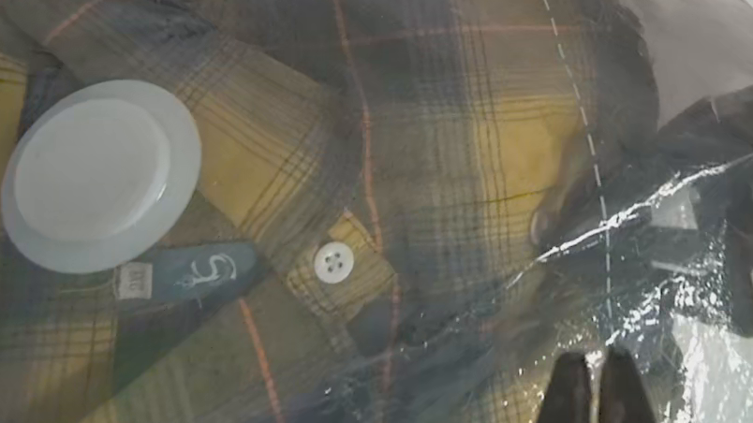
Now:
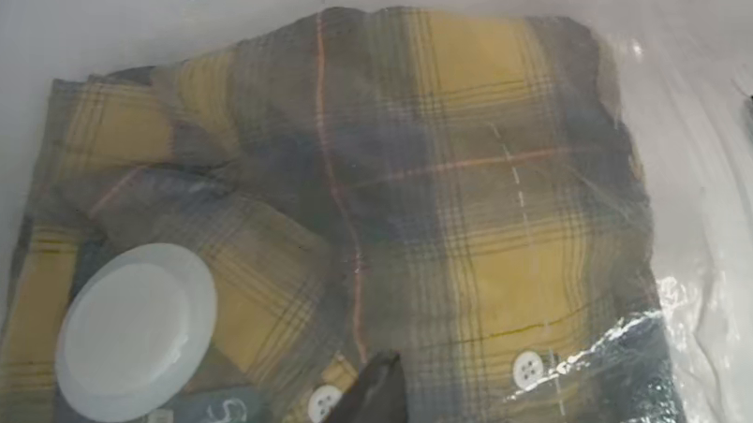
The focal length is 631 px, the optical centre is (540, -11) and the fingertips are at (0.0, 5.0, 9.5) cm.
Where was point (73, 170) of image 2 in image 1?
out of view
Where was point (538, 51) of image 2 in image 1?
out of view
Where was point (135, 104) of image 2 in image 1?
out of view
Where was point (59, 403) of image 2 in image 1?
[8, 251]
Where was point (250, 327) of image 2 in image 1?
[244, 176]
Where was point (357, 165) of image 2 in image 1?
[371, 16]
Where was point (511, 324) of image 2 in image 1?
[538, 185]
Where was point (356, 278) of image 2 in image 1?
[364, 135]
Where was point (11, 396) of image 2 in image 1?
out of view
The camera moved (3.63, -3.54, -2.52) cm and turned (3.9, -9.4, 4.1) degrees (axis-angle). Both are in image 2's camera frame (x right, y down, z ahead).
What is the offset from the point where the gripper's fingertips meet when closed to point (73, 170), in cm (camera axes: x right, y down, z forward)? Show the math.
In image 1: out of view, so can't triangulate
Estimated depth ≈ 23.5 cm
Right of the camera ≈ -17.5 cm
Down from the camera ≈ 6.4 cm
From the fingertips = (right, down, depth) − fingertips = (-17.5, 6.4, 23.5) − (0.0, 5.0, 9.5) = (-17.5, 1.4, 14.0) cm
Between the fingers? no
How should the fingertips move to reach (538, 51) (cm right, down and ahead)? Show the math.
In image 1: out of view, so can't triangulate
Estimated depth ≈ 28.7 cm
Right of the camera ≈ -0.1 cm
Down from the camera ≈ 2.6 cm
From the fingertips = (right, down, depth) − fingertips = (-0.1, 2.6, 28.7) − (0.0, 5.0, 9.5) = (-0.1, -2.4, 19.2) cm
Between the fingers? no
